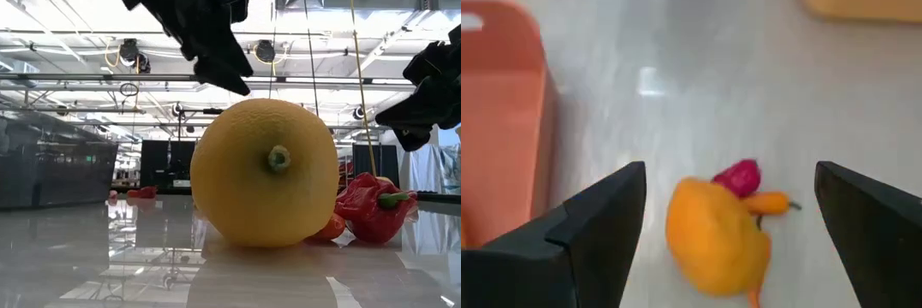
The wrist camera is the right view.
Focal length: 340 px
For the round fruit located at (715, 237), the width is 51 millimeters.
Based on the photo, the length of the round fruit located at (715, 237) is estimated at 76 millimeters.
